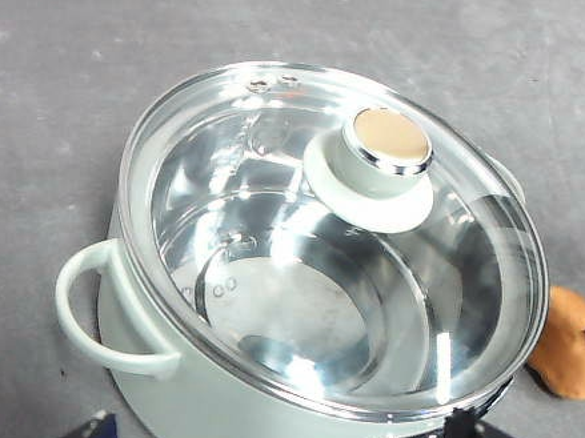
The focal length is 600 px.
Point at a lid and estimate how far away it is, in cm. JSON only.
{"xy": [247, 254], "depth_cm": 43.8}
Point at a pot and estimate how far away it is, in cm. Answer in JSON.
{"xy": [192, 401], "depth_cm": 29.3}
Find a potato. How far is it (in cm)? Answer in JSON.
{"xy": [573, 348], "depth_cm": 45.0}
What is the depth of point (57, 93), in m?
0.514
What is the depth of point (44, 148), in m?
0.478
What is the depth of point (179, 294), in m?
0.274
